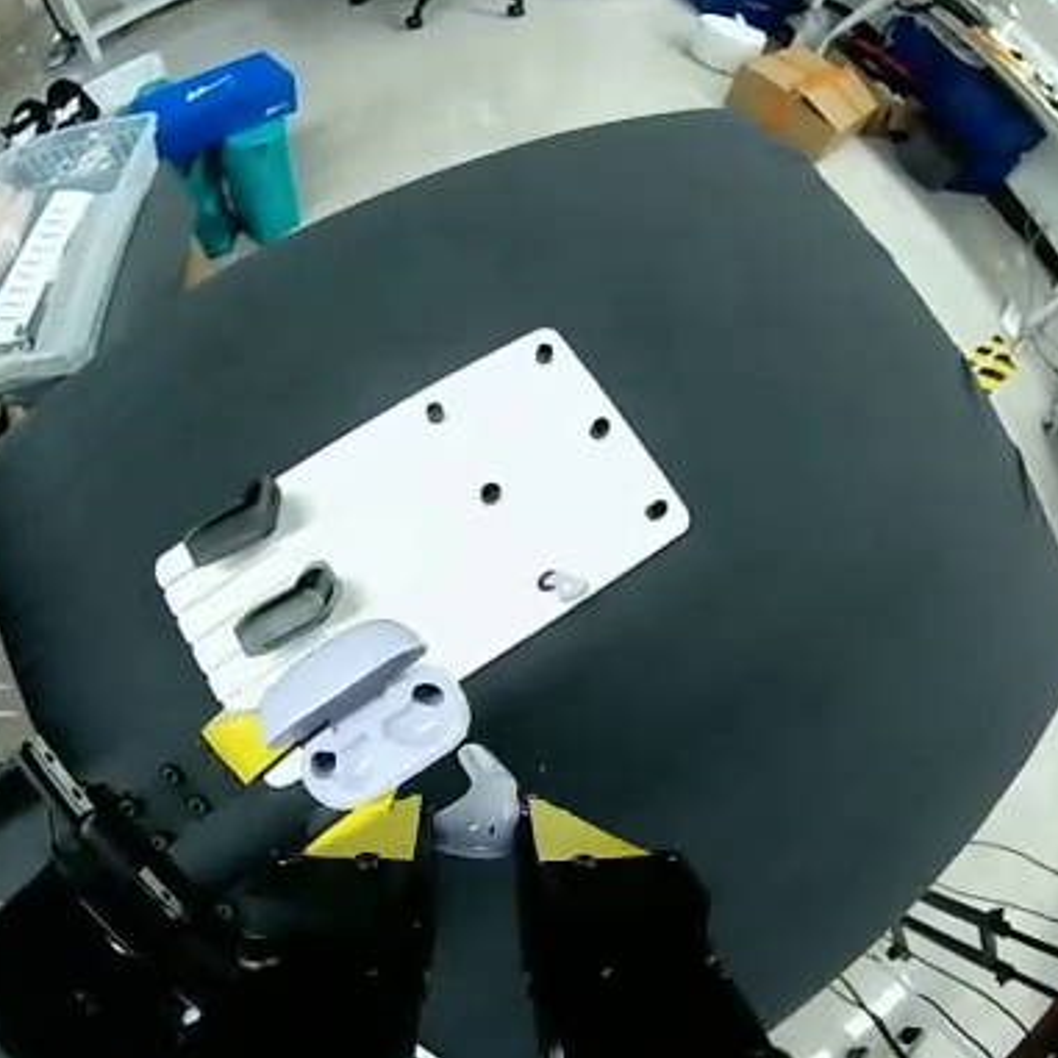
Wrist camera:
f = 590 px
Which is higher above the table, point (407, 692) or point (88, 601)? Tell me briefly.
Of point (407, 692) and point (88, 601), point (407, 692) is higher.
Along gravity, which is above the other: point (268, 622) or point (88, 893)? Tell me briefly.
The one that's higher is point (88, 893).
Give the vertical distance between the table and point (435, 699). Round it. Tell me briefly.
Measured up from the table, point (435, 699) is at 18 cm.
